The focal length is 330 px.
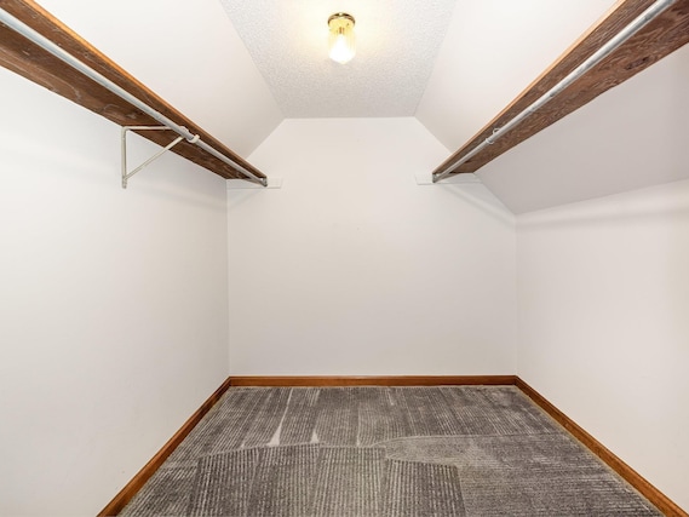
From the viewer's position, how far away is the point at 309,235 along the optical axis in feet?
9.61

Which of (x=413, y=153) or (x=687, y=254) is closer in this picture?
(x=687, y=254)

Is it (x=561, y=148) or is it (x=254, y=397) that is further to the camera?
(x=254, y=397)

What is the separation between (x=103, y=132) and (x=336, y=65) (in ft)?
4.34

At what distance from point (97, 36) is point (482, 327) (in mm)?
3080

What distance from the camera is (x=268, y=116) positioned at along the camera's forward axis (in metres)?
2.62

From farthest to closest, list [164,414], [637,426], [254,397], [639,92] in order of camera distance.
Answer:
[254,397] > [164,414] > [637,426] > [639,92]

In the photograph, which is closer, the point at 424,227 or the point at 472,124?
the point at 472,124

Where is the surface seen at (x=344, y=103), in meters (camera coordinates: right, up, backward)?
(0.00, 1.22, -2.56)

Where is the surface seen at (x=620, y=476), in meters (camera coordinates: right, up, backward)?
(1.46, -1.15, -1.71)

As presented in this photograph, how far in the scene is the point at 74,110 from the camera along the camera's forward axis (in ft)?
4.43

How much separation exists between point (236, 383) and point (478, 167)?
9.06 feet

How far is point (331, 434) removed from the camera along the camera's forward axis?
2136 millimetres

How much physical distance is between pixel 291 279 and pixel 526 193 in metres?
2.03

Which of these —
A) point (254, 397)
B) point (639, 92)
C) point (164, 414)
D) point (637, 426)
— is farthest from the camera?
point (254, 397)

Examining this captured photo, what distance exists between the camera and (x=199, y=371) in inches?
93.9

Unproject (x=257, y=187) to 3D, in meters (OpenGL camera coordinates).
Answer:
(-0.78, 0.64, -2.93)

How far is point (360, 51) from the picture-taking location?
1860 millimetres

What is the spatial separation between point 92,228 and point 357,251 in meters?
1.93

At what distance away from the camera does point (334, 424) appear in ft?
7.39

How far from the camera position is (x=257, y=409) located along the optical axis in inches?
98.5

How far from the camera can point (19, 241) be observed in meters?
1.13

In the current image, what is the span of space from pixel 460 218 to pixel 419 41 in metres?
1.51
